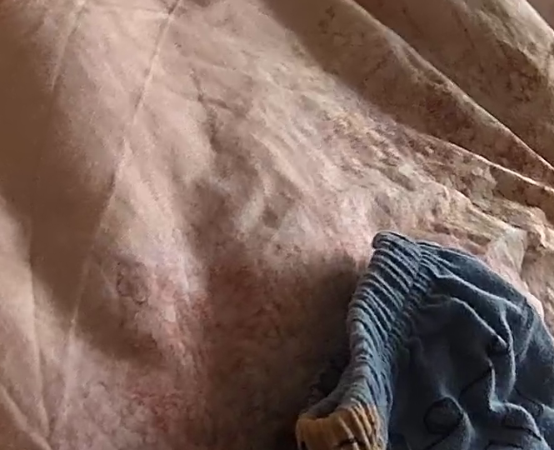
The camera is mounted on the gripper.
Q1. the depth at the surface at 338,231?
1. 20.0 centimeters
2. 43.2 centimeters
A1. 1. 20.0 centimeters

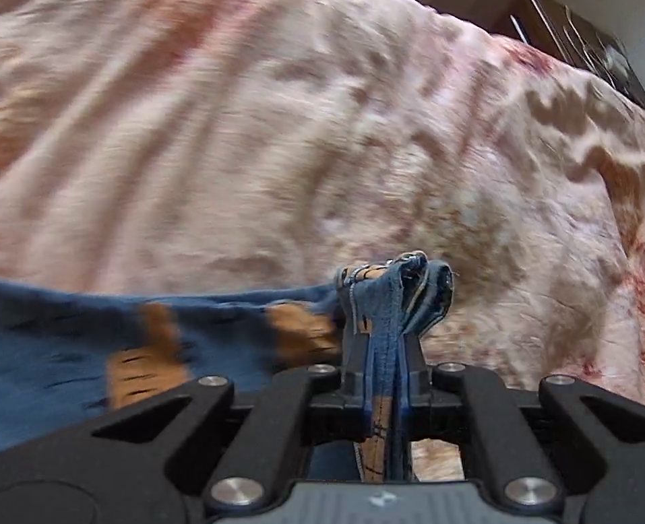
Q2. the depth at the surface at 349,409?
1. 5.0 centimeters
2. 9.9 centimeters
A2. 2. 9.9 centimeters

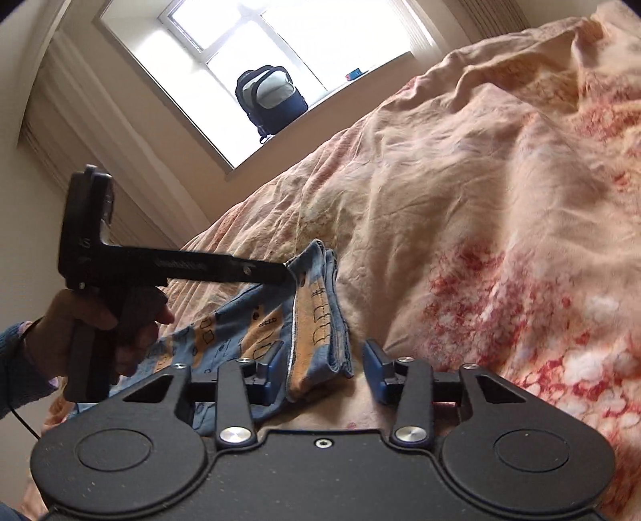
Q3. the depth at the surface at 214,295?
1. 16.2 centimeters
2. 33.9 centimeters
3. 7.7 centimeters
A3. 2. 33.9 centimeters

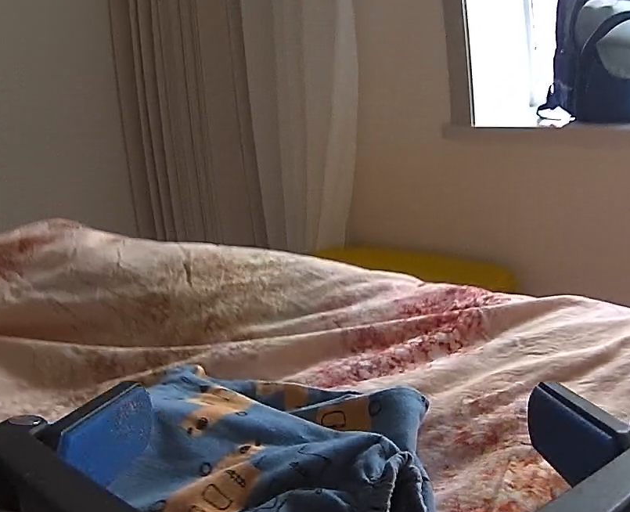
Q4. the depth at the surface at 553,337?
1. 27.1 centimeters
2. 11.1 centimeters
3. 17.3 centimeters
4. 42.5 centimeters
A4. 4. 42.5 centimeters

